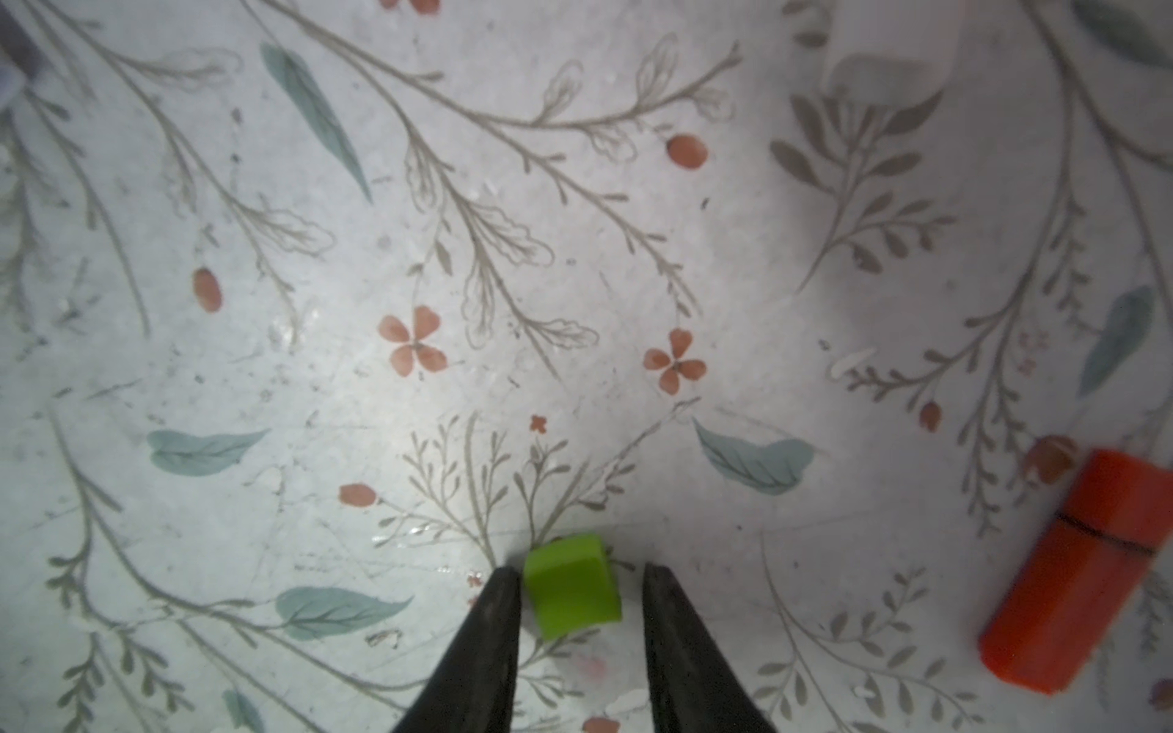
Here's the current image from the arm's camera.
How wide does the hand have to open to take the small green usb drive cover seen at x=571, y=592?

I'd say 1.9 cm.

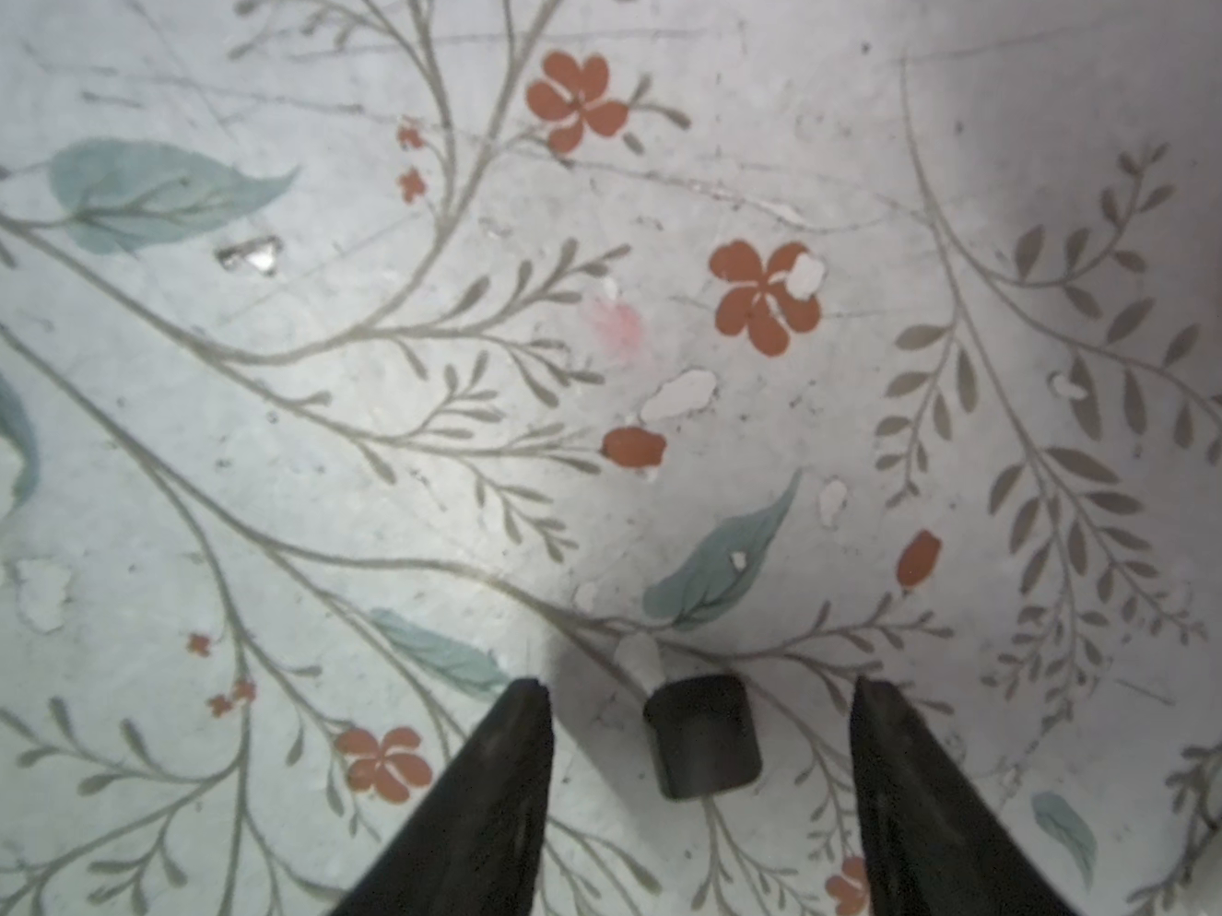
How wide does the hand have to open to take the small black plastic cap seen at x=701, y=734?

I'd say 1.6 cm.

